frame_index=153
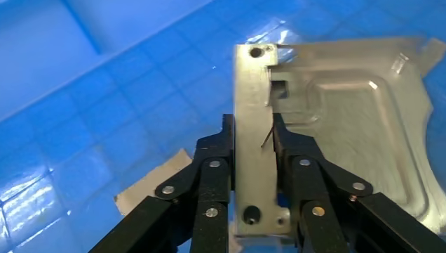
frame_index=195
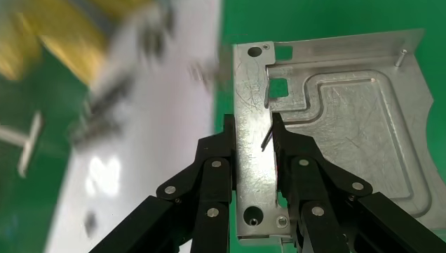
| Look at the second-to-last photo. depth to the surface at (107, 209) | 25.7 centimeters |
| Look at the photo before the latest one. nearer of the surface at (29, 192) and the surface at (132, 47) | the surface at (29, 192) |
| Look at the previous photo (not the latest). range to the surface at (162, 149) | 27.9 centimeters |
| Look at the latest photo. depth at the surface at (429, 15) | 30.8 centimeters |
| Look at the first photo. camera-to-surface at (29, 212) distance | 26.8 centimeters |
